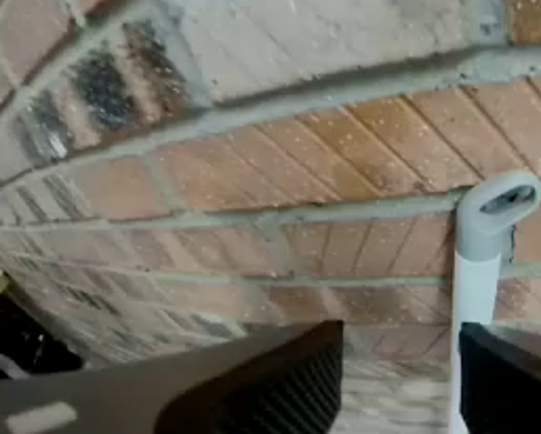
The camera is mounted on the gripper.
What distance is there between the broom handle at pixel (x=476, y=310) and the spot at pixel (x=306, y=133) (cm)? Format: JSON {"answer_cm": 12.1}
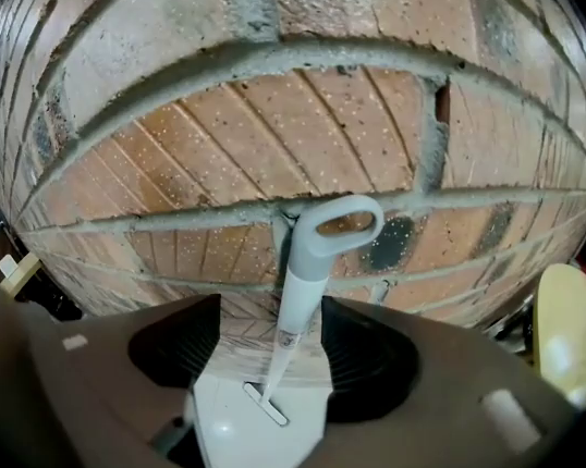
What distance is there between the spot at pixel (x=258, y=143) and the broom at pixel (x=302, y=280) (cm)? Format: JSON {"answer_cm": 6.4}
